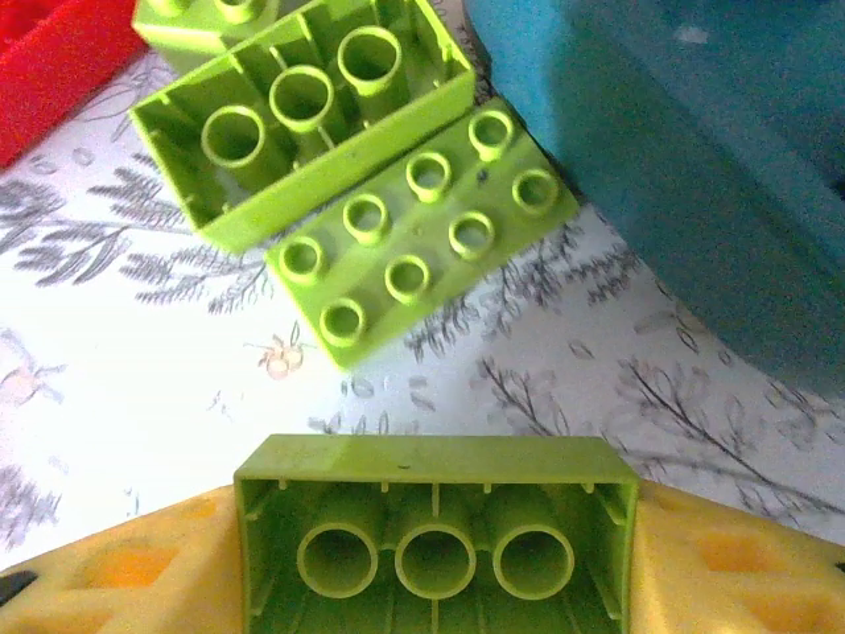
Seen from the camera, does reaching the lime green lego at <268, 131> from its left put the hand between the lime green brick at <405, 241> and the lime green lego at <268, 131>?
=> no
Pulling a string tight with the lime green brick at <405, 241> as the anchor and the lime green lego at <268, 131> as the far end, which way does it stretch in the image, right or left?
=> left
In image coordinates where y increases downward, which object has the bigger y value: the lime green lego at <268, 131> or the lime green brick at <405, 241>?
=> the lime green brick
